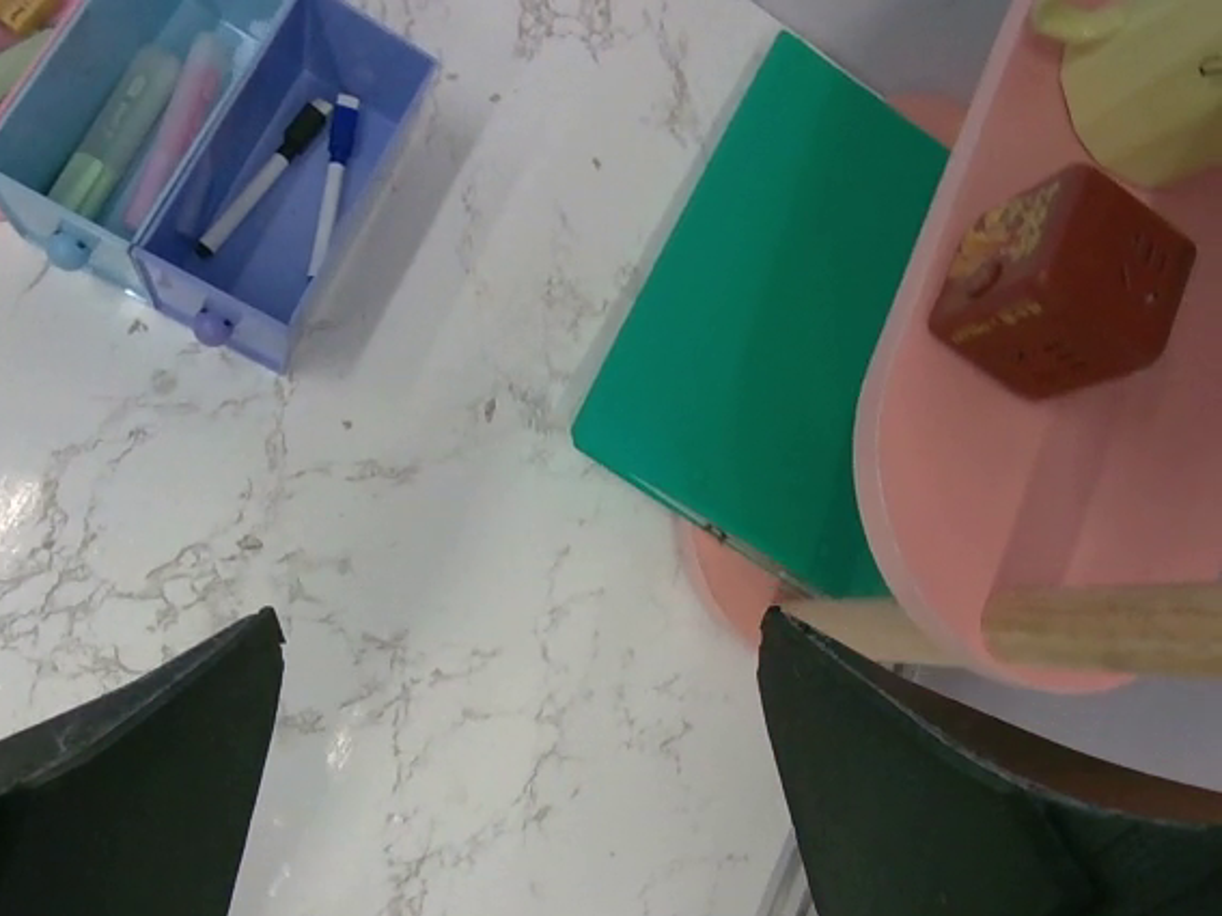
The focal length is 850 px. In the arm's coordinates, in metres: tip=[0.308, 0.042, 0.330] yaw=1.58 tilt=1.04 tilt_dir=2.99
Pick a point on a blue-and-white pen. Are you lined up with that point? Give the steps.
Blue-and-white pen: pixel (348, 106)
Going straight down, the gripper lands at: (368, 644)
Error right in the image: about -0.019 m
Error up in the image: about 0.294 m
Image right, in the arm's axes = (cos(yaw), sin(yaw)) = (cos(1.58), sin(1.58)) = (-0.009, 1.000)
Image up, in the arm's axes = (-sin(yaw), cos(yaw)) = (-1.000, -0.009)
Move = error right * image right + error up * image up = -0.019 * (-0.009, 1.000) + 0.294 * (-1.000, -0.009) = (-0.294, -0.022) m
New position = tip + move = (0.308, 0.042) + (-0.294, -0.022) = (0.014, 0.020) m
Distance to move = sqrt((-0.294)^2 + (-0.022)^2) = 0.295 m
Lined up (within 0.02 m)? 0.295 >= 0.02, so no
